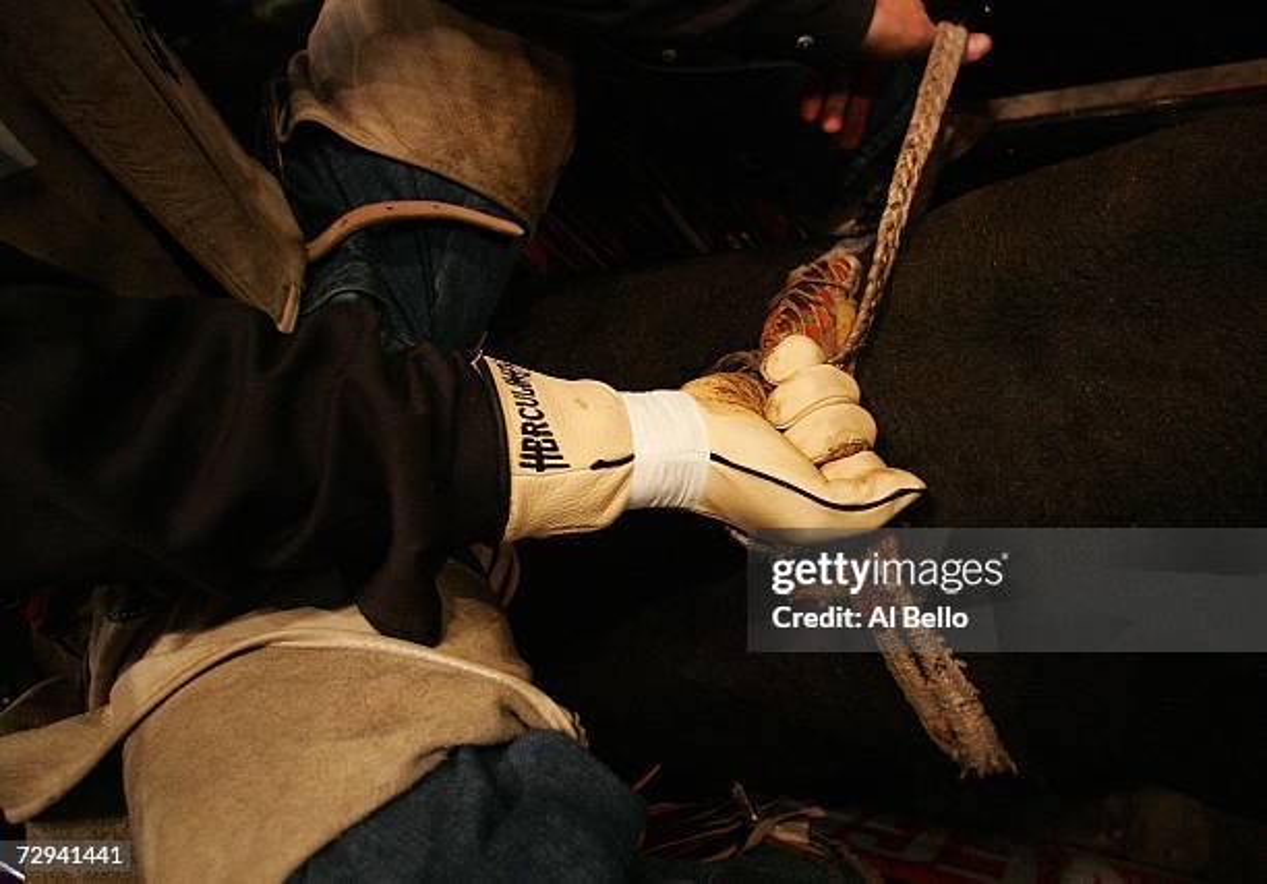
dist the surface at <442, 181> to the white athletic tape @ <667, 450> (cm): 31.8
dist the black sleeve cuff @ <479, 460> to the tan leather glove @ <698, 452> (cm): 12.5
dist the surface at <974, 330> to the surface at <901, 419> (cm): 7.3
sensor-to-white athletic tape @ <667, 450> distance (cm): 57.3
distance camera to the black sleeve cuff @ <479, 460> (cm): 53.9
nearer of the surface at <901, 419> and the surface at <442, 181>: surface at <901, 419>
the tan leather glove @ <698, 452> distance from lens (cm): 57.4
